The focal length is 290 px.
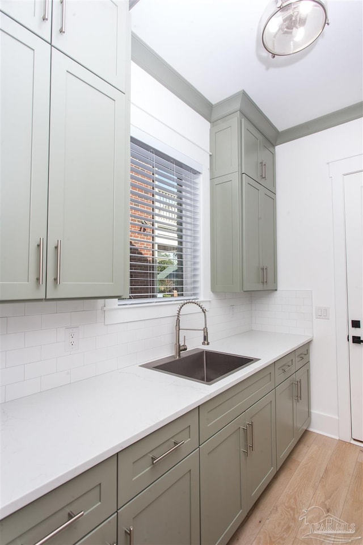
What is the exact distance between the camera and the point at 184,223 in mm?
2457

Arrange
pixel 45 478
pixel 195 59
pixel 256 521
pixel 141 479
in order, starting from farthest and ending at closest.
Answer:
pixel 195 59
pixel 256 521
pixel 141 479
pixel 45 478

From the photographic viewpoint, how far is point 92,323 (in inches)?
63.2

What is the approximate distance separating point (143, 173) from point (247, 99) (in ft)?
3.98

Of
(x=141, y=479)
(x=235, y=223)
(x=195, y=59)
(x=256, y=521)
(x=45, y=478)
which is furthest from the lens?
(x=235, y=223)

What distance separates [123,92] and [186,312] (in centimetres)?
151

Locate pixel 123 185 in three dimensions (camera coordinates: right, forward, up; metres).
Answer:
(-0.28, 1.38, 0.42)

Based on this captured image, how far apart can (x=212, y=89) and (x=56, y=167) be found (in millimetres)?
1807

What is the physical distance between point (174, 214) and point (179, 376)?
128 centimetres

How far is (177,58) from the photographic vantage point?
2.02 meters

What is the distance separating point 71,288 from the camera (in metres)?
1.17

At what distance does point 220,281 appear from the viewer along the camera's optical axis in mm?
2535

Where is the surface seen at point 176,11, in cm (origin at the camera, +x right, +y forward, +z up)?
(-3, 168, 152)

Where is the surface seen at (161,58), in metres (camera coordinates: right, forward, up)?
(-0.14, 2.01, 1.50)

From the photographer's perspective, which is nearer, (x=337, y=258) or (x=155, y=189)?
(x=155, y=189)

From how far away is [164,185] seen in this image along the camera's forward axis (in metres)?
2.25

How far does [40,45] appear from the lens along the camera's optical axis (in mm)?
1082

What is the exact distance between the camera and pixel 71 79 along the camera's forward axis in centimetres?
118

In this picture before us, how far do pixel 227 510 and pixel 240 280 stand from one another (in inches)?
60.1

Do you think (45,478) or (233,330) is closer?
(45,478)

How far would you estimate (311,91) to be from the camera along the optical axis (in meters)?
2.41

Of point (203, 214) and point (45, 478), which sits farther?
point (203, 214)

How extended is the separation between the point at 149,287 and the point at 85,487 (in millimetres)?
1343
